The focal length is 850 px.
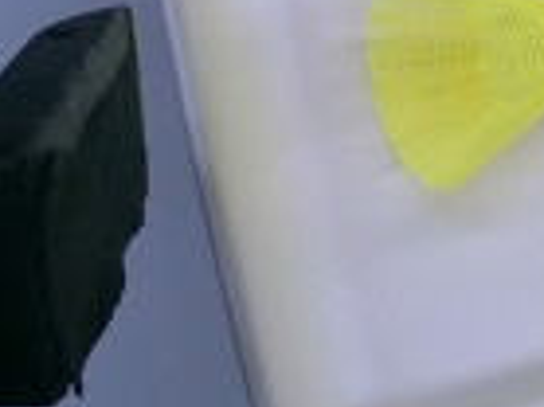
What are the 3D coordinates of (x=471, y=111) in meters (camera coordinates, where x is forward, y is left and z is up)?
(0.235, -0.056, 0.026)

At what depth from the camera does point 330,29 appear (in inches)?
10.44

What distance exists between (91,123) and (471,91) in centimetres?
16.4

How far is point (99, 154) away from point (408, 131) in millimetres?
170

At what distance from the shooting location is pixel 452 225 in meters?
0.26

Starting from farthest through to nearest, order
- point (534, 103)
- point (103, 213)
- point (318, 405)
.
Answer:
point (318, 405)
point (534, 103)
point (103, 213)

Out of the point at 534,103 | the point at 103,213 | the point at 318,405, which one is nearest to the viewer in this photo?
the point at 103,213

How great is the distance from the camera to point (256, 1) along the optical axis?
26.6 cm

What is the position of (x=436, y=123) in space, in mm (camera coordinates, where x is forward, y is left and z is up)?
(244, -48, 23)

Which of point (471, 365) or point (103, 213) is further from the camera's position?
point (471, 365)

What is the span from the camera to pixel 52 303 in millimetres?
80

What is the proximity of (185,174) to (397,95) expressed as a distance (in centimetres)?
6.9

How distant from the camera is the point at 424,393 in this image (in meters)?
0.26

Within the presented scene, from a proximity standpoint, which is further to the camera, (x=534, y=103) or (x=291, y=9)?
(x=291, y=9)

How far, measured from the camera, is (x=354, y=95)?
0.865 feet

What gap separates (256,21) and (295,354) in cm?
10.2

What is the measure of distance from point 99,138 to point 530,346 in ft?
0.65

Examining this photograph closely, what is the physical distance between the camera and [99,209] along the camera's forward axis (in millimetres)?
92

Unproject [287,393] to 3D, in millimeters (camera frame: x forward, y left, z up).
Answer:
(257, -5, -55)

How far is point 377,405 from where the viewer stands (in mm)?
258

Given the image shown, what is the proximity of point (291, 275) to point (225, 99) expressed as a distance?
5.7 centimetres

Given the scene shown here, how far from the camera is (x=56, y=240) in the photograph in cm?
8.0

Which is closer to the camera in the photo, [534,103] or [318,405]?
[534,103]
